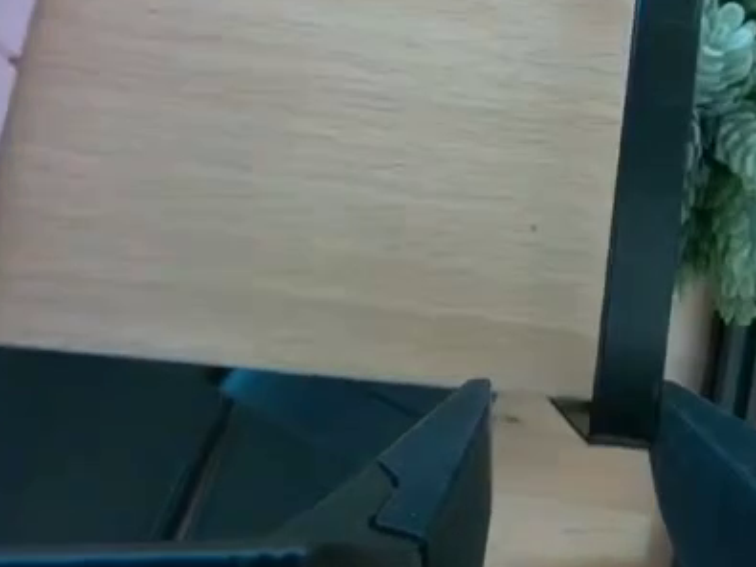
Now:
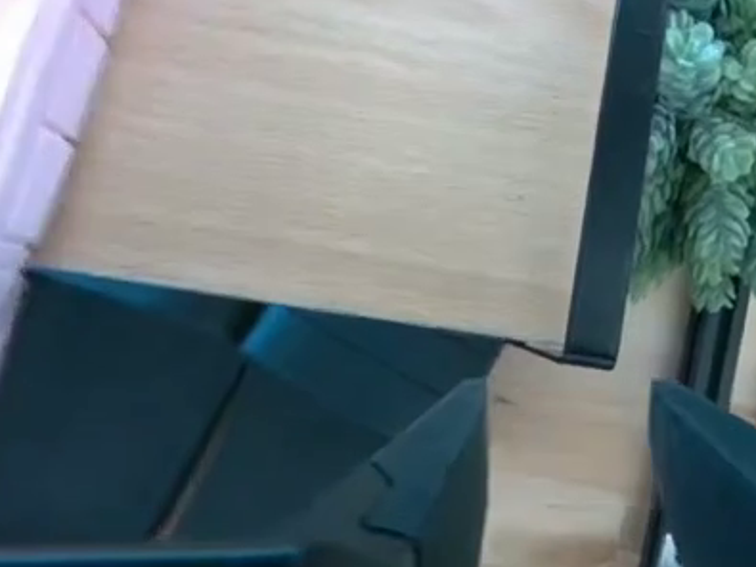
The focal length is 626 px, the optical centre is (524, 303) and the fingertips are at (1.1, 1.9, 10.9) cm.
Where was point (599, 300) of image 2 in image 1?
[633, 341]
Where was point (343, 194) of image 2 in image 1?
[317, 232]
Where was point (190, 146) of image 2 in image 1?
[125, 185]
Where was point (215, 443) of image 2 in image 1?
[206, 482]
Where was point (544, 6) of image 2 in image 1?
out of view
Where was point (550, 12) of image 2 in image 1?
out of view
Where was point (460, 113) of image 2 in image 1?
[451, 128]
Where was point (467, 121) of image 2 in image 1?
[461, 137]
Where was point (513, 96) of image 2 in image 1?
[514, 104]
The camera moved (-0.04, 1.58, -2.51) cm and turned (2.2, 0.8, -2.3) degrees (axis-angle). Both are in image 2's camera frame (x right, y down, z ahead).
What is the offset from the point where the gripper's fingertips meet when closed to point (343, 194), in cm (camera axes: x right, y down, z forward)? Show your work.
In image 1: (317, 232)
Lens distortion: small
With the camera's turn undone = (317, 232) rotated by (-2.2, -0.8, 2.3) degrees = (311, 248)
Shift in y = 248 - 194 = 54 px
Pixels from centre = 248 - 303 = -55 px
Depth = (focal length · move down - pixels from centre · move ahead) / shift = (626 · 1.58 - (-55) · (-2.51)) / 54 = (989.08 - 138.05) / 54 = 851.03 / 54 = 15.8 cm
Right of the camera = (x - centre x) · depth / focal length = (343 - 524) · 15.8 / 626 = -4.6 cm
Down from the camera = (y - centre y) · depth / focal length = (194 - 303) · 15.8 / 626 = -2.8 cm
From the fingertips = (right, down, depth) - fingertips = (-4.6, -2.8, 15.8) - (1.1, 1.9, 10.9) = (-5.7, -4.7, 4.9) cm
If I closed now, would that point be between the fingertips? no
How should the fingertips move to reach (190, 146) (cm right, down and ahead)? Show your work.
In image 1: (125, 185)
Lens distortion: small
With the camera's turn undone = (125, 185) rotated by (-2.2, -0.8, 2.3) degrees = (120, 193)
Shift in x = 120 - 190 = -70 px
Pixels from centre = 120 - 524 = -404 px
Depth = (focal length · move right - pixels from centre · move ahead) / shift = (626 · (-0.04) - (-404) · (-2.51)) / (-70) = (-25.04 - 1014.04) / (-70) = -1039.08 / (-70) = 14.8 cm
Right of the camera = (x - centre x) · depth / focal length = (190 - 524) · 14.8 / 626 = -7.9 cm
Down from the camera = (y - centre y) · depth / focal length = (146 - 303) · 14.8 / 626 = -3.7 cm
From the fingertips = (right, down, depth) - fingertips = (-7.9, -3.7, 14.8) - (1.1, 1.9, 10.9) = (-9.0, -5.6, 3.9) cm
If I closed now, would that point be between the fingertips? no
